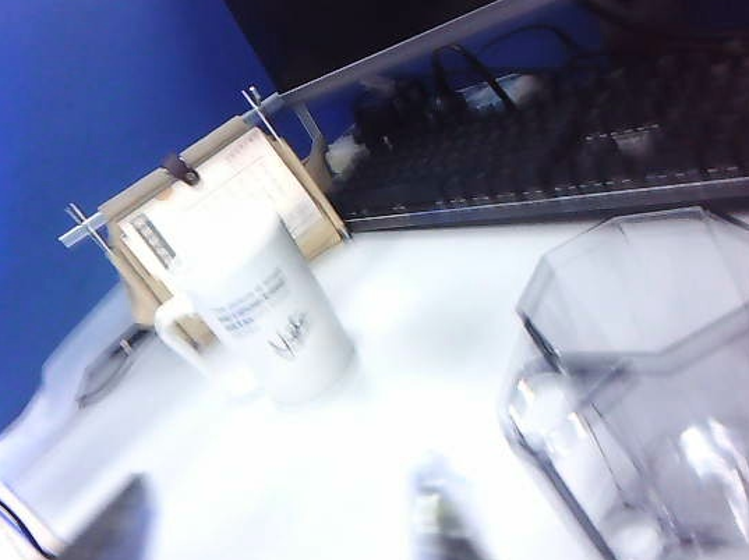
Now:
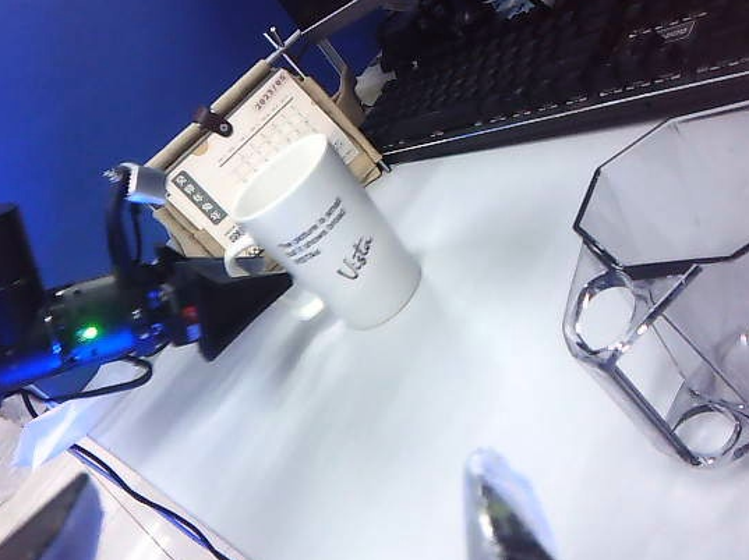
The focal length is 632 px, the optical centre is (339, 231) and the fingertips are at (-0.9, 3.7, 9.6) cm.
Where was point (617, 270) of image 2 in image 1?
[552, 355]
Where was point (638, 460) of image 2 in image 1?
out of view
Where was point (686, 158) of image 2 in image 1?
[628, 257]
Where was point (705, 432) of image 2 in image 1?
[636, 548]
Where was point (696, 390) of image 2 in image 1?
[631, 504]
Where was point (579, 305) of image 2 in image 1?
[514, 387]
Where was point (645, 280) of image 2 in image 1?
[578, 368]
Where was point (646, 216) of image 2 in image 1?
[585, 306]
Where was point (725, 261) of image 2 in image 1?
[657, 358]
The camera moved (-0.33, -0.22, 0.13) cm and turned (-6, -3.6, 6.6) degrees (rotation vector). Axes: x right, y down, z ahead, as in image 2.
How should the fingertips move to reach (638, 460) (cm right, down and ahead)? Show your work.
In image 1: out of view, so can't triangulate
Estimated depth ≈ 26.0 cm
Right of the camera ≈ 12.2 cm
Down from the camera ≈ 9.3 cm
From the fingertips = (right, down, depth) - fingertips = (12.2, 9.3, 26.0) - (-0.9, 3.7, 9.6) = (13.1, 5.6, 16.4) cm
Would closing now pinch that exact spot? no
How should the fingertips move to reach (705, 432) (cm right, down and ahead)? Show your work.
In image 1: (636, 548)
Lens distortion: too large to triangulate
Estimated depth ≈ 24.3 cm
Right of the camera ≈ 13.9 cm
Down from the camera ≈ 7.7 cm
From the fingertips = (right, down, depth) - fingertips = (13.9, 7.7, 24.3) - (-0.9, 3.7, 9.6) = (14.8, 4.0, 14.7) cm
Would closing now pinch that exact spot? no
